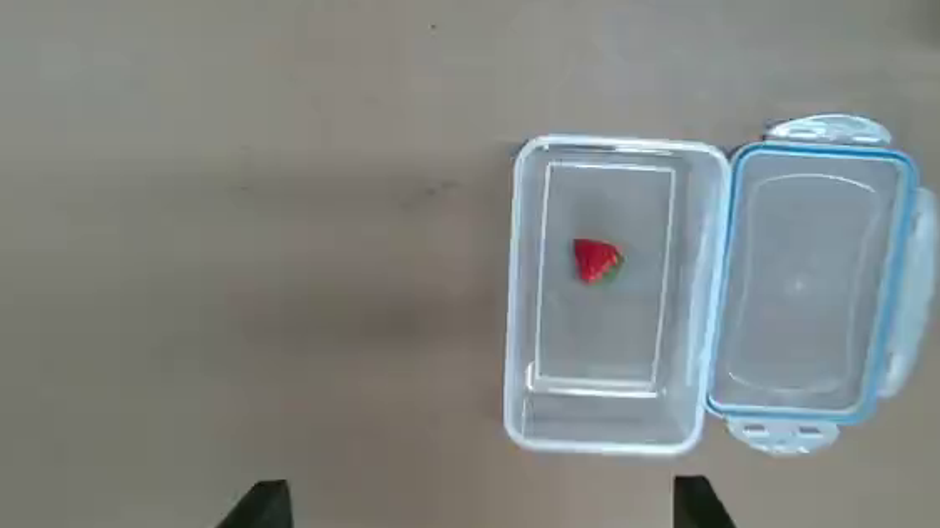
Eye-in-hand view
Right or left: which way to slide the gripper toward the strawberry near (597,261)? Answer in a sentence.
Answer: From the hand's current position, the strawberry near (597,261) is to the right.
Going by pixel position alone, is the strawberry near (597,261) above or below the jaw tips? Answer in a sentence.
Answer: The strawberry near (597,261) appears above the jaw tips in the image.
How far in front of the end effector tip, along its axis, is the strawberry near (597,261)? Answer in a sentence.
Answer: Along where the gripper points, the separation between its tips and the strawberry near (597,261) is 0.31 metres.
